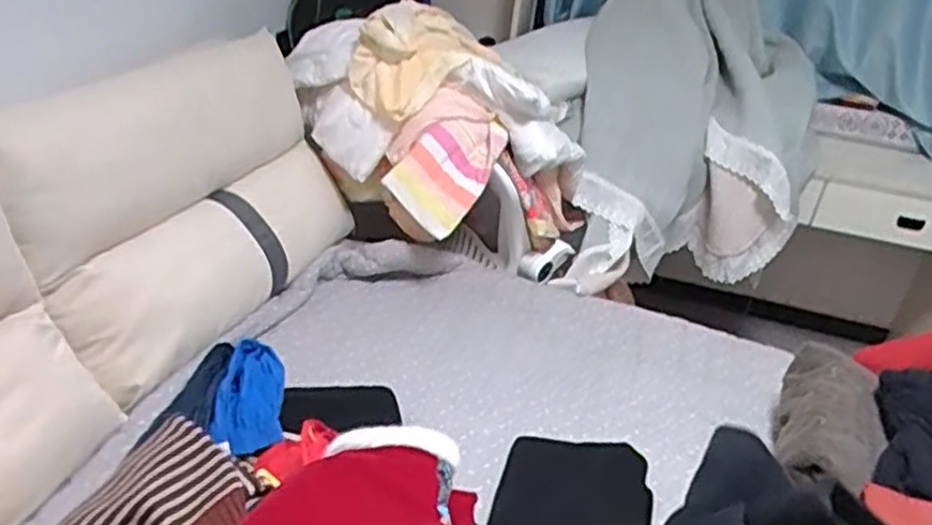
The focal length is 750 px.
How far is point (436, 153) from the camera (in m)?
1.862
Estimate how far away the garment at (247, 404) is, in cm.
138.8
